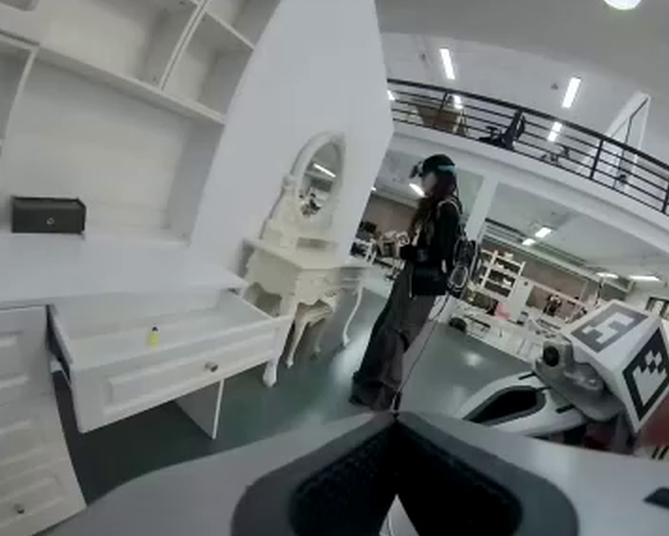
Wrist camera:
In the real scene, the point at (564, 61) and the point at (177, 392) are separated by 224.0 in, point to point.
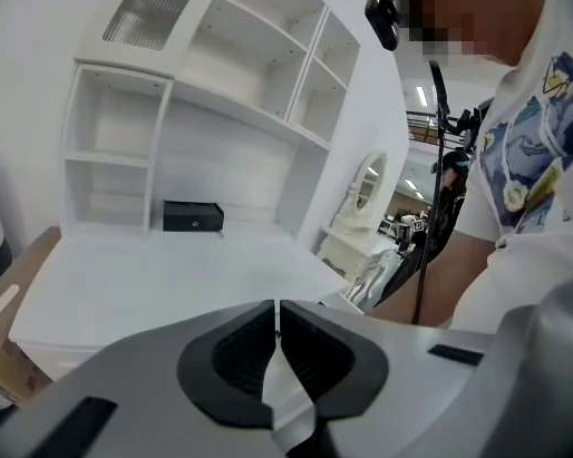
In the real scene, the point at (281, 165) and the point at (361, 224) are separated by 42.4 in, point to point.
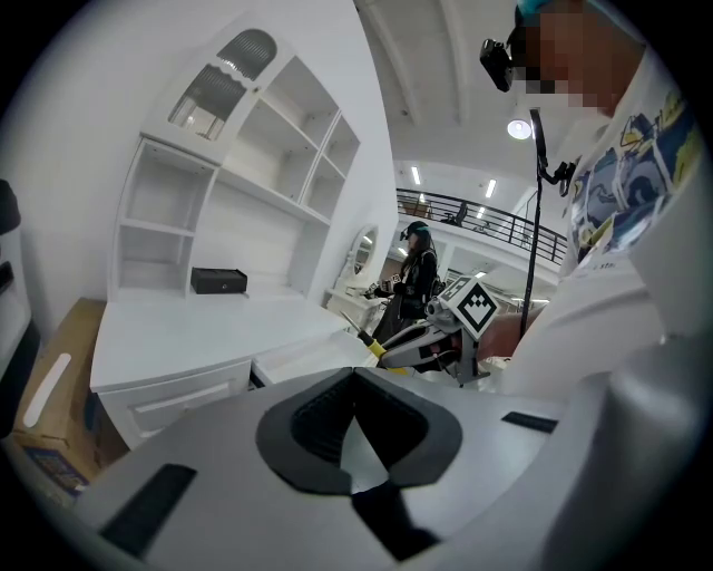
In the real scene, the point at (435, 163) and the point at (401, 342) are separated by 211.3 in, point to point.
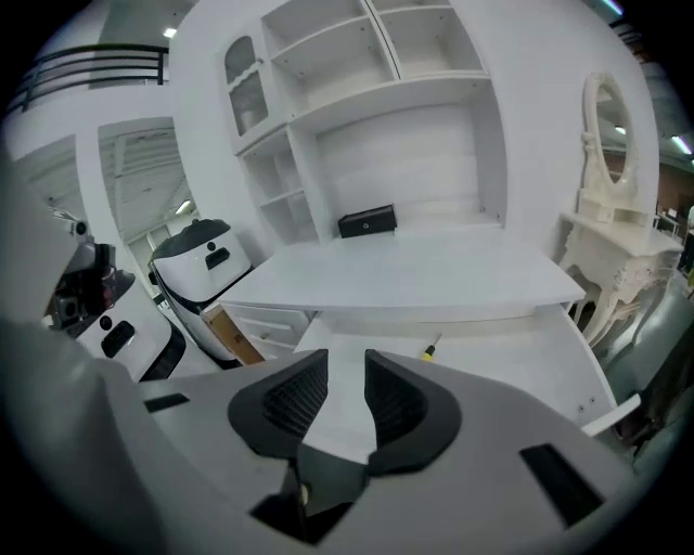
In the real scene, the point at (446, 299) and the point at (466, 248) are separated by 8.8 in, point to point.
